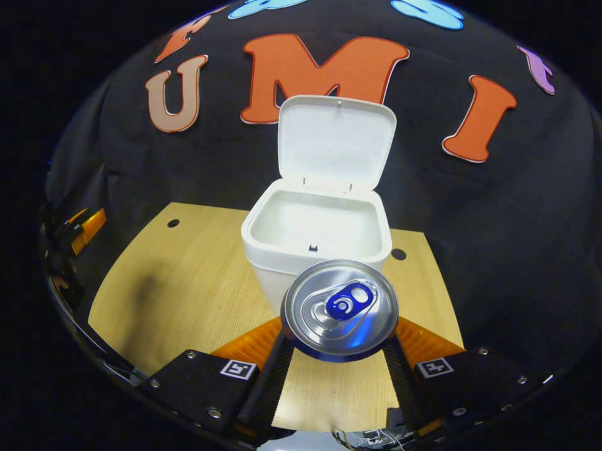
[request] Which one is deeper in the image, pixel (208, 184) or pixel (473, 173)?
[reply] pixel (208, 184)
[request] Compute the depth of the table at (182, 288) in camera coordinates. Answer in cm. Leave out the unit.
[reply] 39.9
[request] If I drew a straight line from the table at (182, 288) to pixel (462, 237), how long would it be in cm? Leave out the unit.
[reply] 83.4
[request] What distance is there between pixel (473, 173) and pixel (211, 151) in cm? Leave out the unit.
[reply] 68.4
[request] Depth to pixel (211, 151), please. Answer in cm. Leave out the unit.
[reply] 46.7
[request] From the camera's point of view, which is nearer: pixel (174, 186) or pixel (462, 237)?
[reply] pixel (462, 237)
[request] Farther one, pixel (239, 199) or pixel (197, 106)?
[reply] pixel (239, 199)
[request] Work out how far pixel (208, 184) is from pixel (239, 199). Answer in cm. Leave out the unit.
[reply] 11.7
